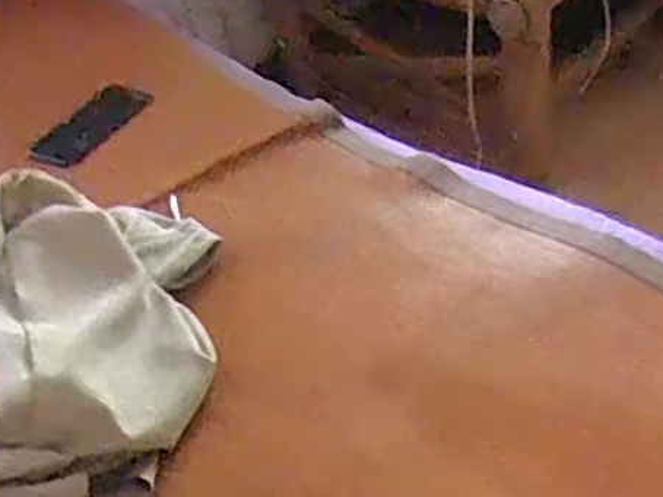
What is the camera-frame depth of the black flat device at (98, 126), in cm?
114.7
